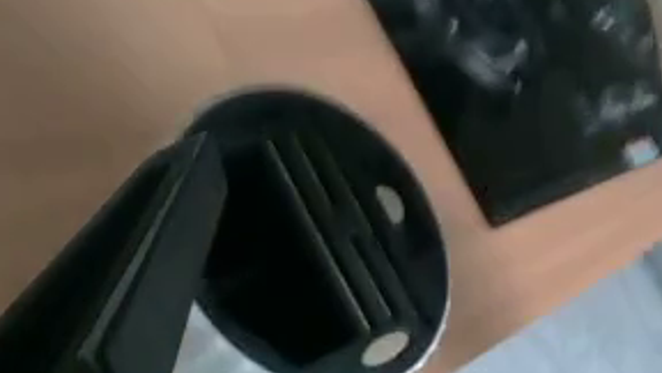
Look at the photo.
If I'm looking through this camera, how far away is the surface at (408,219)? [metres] 0.345
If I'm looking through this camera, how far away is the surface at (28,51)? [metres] 0.523
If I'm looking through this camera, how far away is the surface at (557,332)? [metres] 1.844
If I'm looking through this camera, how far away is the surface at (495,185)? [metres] 0.654
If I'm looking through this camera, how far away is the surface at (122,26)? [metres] 0.577
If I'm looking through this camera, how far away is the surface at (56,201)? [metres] 0.484
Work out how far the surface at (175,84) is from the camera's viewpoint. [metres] 0.582
